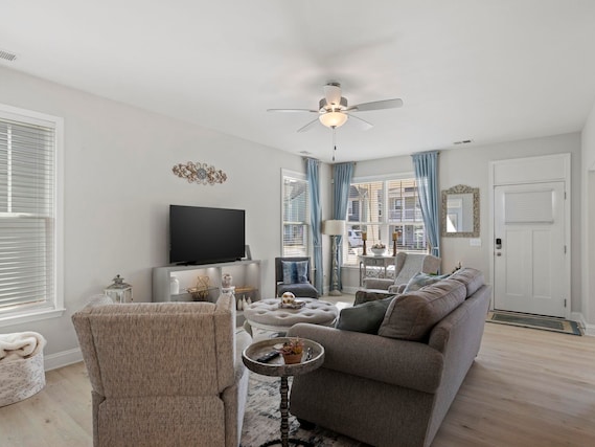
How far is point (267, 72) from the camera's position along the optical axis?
10.0 ft

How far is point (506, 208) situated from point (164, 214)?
4936 mm

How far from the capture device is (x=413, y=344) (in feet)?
6.23

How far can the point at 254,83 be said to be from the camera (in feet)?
10.8

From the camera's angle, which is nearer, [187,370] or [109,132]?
[187,370]

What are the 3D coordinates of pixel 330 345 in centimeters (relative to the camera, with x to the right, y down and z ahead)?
(20, 73, 212)

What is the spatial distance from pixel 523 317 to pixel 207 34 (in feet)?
17.7

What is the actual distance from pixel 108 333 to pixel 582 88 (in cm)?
441

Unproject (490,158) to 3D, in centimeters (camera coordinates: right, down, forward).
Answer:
(304, -102, 555)

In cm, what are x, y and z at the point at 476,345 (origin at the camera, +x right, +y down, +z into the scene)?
(156, 107, 308)

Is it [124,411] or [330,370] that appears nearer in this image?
[124,411]

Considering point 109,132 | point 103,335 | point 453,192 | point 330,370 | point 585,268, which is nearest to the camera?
point 103,335

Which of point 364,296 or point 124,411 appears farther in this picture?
point 364,296

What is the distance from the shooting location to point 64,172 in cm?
339

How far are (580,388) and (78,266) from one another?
4.59m

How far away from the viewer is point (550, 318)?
16.5 feet

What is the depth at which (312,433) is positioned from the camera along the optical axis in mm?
2230

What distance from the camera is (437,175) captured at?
600cm

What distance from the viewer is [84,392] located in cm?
284

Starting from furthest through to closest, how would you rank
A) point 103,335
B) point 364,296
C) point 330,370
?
point 364,296, point 330,370, point 103,335

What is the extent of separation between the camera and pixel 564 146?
16.4 feet

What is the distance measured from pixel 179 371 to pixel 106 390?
0.39 m

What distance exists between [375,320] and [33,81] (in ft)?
11.8
